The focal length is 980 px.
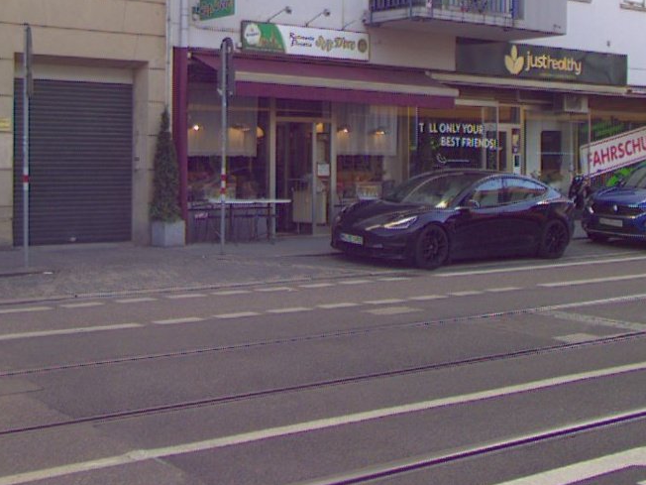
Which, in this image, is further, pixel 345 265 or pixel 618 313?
pixel 345 265

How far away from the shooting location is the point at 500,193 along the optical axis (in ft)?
53.0

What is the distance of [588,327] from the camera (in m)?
8.93

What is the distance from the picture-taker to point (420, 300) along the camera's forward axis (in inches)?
410

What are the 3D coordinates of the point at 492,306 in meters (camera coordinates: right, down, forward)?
(1.61, 0.58, 9.84)

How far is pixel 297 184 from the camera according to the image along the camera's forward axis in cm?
1979

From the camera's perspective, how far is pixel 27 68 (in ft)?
49.1

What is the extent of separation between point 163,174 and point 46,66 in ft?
8.47

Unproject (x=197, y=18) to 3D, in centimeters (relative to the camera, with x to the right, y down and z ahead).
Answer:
(-219, -374, 1661)

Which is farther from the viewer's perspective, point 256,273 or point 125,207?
point 125,207

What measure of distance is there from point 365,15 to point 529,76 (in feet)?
17.6

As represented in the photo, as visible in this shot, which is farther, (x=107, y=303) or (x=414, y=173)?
(x=414, y=173)

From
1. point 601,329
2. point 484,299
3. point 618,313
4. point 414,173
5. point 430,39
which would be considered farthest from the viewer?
point 430,39

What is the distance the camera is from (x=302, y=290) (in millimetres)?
11475

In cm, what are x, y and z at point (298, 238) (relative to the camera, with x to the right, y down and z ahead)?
(-44, -8, 1677)

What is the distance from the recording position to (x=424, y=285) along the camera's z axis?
11880 mm

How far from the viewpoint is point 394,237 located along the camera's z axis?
48.7 feet

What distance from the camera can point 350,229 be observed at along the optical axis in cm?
1501

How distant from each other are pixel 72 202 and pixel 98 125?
1322 millimetres

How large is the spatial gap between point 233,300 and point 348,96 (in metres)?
10.4

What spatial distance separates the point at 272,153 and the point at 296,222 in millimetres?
1604

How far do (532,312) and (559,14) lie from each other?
1257 centimetres

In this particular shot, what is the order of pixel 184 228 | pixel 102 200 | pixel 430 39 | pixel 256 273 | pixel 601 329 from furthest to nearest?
pixel 430 39
pixel 184 228
pixel 102 200
pixel 256 273
pixel 601 329
